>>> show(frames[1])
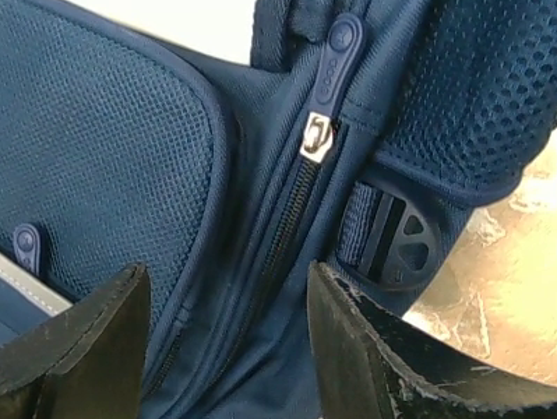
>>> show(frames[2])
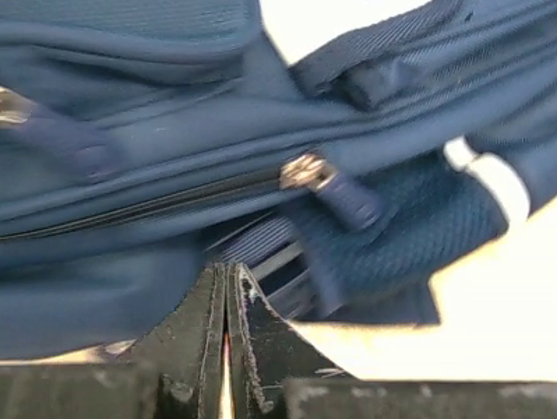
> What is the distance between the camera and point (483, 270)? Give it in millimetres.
It's 283 mm away.
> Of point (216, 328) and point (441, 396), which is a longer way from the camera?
My answer is point (216, 328).
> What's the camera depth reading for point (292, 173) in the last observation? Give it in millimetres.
The camera is 177 mm from point (292, 173) in the last observation.
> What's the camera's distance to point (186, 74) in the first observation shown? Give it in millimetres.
173 mm.
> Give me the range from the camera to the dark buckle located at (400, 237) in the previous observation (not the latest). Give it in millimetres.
The dark buckle located at (400, 237) in the previous observation (not the latest) sits about 159 mm away.
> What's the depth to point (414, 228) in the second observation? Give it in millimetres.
I'd estimate 207 mm.
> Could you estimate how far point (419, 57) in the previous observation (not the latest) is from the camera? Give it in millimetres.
That's 166 mm.
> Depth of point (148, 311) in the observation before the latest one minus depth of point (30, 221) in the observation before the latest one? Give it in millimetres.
Looks like -66 mm.
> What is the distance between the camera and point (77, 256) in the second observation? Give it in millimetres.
Approximately 162 mm.
